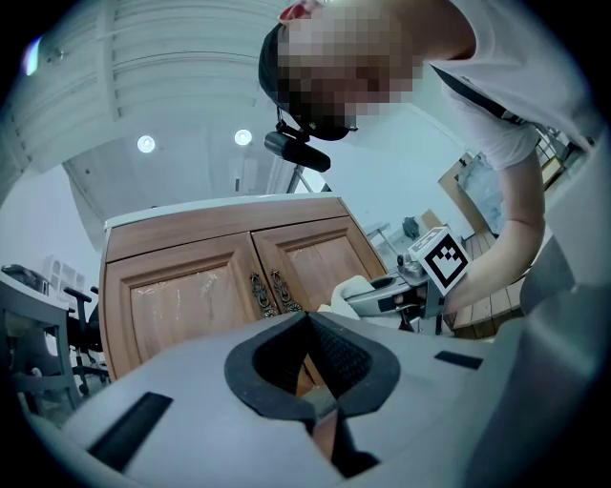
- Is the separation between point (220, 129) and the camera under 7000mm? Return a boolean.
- true
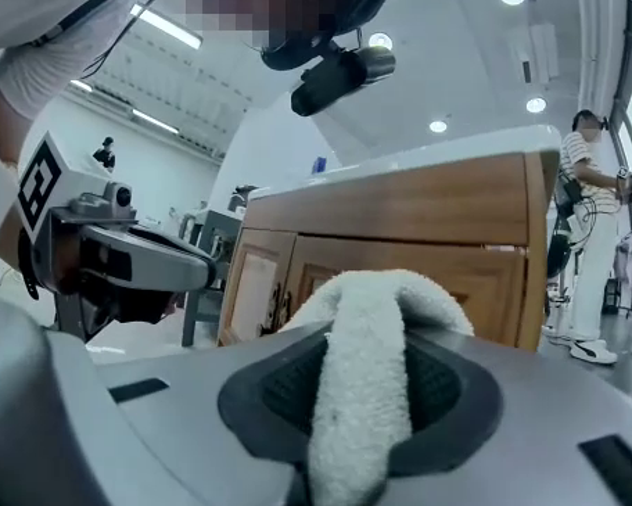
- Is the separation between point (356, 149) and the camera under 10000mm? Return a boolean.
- true
